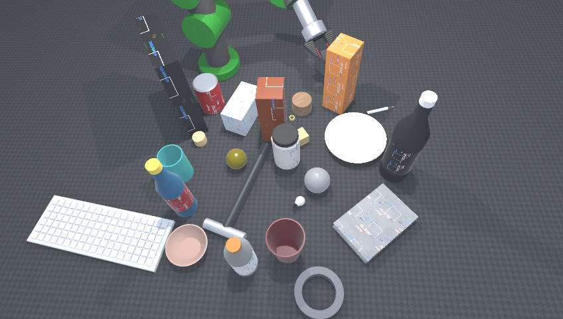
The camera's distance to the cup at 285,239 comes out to 81.7 centimetres.
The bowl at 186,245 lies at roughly 82.5 centimetres from the camera.
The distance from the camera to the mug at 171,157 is 90.9 centimetres.
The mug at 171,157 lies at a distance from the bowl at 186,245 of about 24.3 centimetres.
